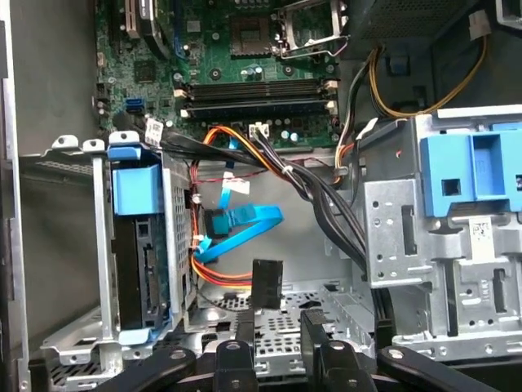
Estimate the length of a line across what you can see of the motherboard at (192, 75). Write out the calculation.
True size ~ 24.3 cm
Edges: (98, 75), (336, 75)
Size in the image = 336 - 98 = 238 px
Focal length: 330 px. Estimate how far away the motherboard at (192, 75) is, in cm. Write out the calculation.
Depth = focal length * true size / size in the image = 330 * 24.3 / 238 = 33.7 cm
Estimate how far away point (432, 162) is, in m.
0.178
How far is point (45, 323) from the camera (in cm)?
21.5
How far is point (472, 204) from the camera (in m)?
0.186
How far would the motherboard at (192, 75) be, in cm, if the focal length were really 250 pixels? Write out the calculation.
Depth = focal length * true size / size in the image = 250 * 24.3 / 238 = 25.5 cm
